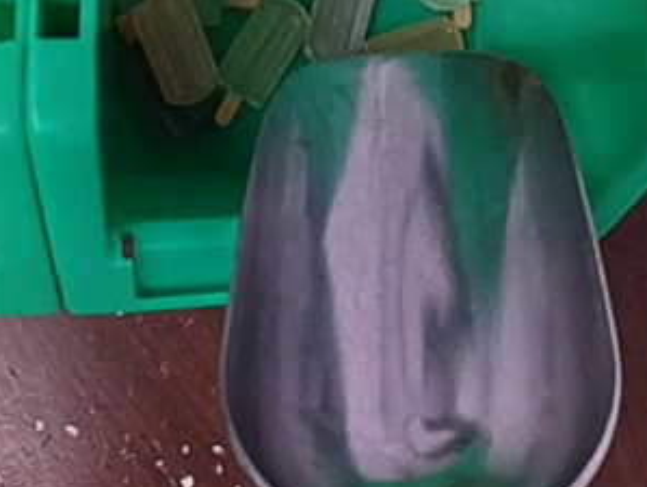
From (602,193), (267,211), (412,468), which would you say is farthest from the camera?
(602,193)

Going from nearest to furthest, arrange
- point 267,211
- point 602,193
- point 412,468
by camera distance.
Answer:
point 412,468
point 267,211
point 602,193

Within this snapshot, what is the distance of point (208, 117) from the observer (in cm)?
18.0

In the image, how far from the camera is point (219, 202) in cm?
15.8

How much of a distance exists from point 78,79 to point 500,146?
6.5cm

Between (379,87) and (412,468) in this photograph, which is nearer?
(412,468)

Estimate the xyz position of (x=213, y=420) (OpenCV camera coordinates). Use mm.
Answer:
(-34, 54, 221)

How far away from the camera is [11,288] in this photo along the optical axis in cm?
14.1

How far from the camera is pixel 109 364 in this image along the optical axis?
0.681 feet

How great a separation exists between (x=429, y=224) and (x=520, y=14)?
0.099 m

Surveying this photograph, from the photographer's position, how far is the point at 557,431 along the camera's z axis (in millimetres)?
91

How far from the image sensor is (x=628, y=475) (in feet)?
0.903

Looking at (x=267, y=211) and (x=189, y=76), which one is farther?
(x=189, y=76)

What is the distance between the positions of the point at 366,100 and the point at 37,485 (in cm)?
16.8

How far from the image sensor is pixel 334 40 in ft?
0.607

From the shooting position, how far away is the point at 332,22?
0.603 feet

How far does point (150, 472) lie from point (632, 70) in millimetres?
179

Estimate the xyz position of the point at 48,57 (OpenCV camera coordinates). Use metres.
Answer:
(-0.042, -0.027, 0.103)

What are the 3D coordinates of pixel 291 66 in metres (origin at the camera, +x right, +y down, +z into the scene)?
(-0.009, -0.045, 0.185)

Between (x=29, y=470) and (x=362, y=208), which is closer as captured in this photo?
(x=362, y=208)

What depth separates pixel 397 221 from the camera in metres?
0.104

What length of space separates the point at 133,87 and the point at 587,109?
108mm
